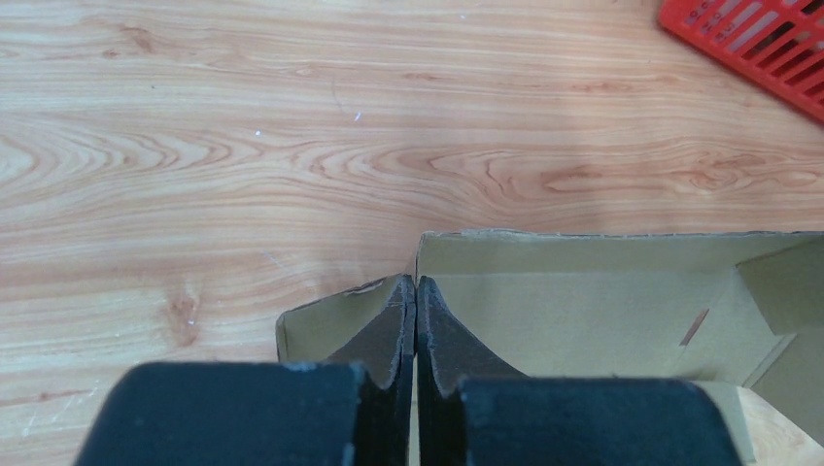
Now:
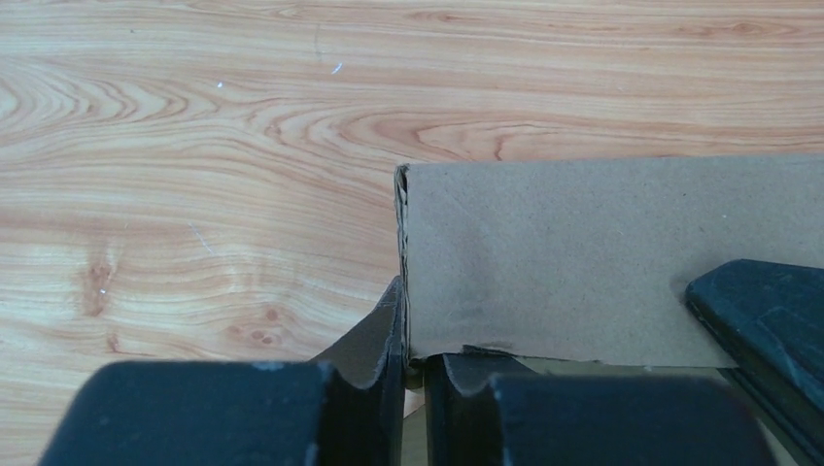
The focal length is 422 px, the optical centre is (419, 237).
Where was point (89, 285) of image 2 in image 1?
[175, 320]
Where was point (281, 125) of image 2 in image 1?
[323, 163]
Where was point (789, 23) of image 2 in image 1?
[626, 84]
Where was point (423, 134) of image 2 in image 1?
[434, 162]
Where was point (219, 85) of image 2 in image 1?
[257, 133]
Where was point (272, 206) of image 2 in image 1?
[333, 227]
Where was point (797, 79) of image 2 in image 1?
[637, 116]
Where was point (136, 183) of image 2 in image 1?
[198, 223]
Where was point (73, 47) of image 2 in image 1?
[88, 102]
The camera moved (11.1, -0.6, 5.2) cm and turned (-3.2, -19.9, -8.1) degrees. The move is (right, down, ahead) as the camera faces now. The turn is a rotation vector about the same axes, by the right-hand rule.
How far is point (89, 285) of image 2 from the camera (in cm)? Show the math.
Same point in image 1: (175, 320)
Lens distortion: small
Without the rotation = (175, 320) rotated by (3.2, 19.9, 8.1) degrees = (338, 266)
Shift in x = 338 - 89 = 249 px
Pixels from centre = 338 - 419 = -81 px
Depth = (focal length · move right - pixels from centre · move ahead) / shift = (422 · 11.1 - (-81) · 5.2) / 249 = (4684.2 - (-421.2)) / 249 = 5105.4 / 249 = 20.5 cm
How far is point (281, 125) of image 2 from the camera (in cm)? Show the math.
Same point in image 1: (323, 163)
Lens distortion: small
Without the rotation = (323, 163) rotated by (3.2, 19.9, 8.1) degrees = (484, 137)
Shift in x = 484 - 281 = 203 px
Pixels from centre = 484 - 419 = 65 px
Depth = (focal length · move right - pixels from centre · move ahead) / shift = (422 · 11.1 - 65 · 5.2) / 203 = (4684.2 - 338) / 203 = 4346.2 / 203 = 21.4 cm
